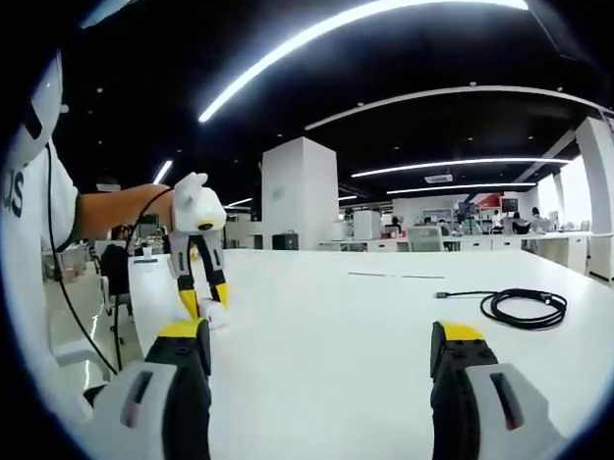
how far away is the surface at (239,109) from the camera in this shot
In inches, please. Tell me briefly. The surface at (239,109) sits 104.0 inches from the camera.
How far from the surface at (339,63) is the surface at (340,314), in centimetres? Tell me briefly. Taking depth into account, the surface at (340,314) and the surface at (339,63) are 259.9 centimetres apart.
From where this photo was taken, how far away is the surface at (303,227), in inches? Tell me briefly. The surface at (303,227) sits 133.3 inches from the camera.
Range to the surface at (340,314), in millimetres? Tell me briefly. The estimated depth of the surface at (340,314) from the camera is 308 millimetres.
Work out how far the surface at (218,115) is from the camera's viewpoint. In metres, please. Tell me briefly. The surface at (218,115) is at a depth of 2.692 metres.
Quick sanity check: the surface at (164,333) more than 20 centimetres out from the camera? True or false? false
